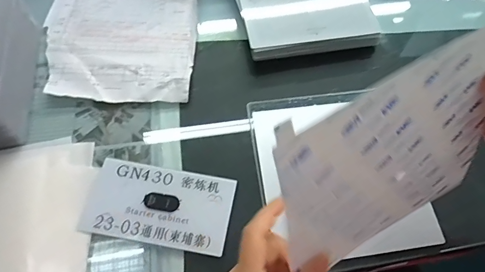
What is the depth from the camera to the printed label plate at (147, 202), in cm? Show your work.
Edges: (87, 196), (229, 222)
True size across the view: about 15.3 cm
Size in pixels = sqrt((229 - 87)^2 + (222 - 196)^2) = 144 px
Focal length: about 360 px
Depth = focal length * true size / size in pixels = 360 * 15.3 / 144 = 38.2 cm
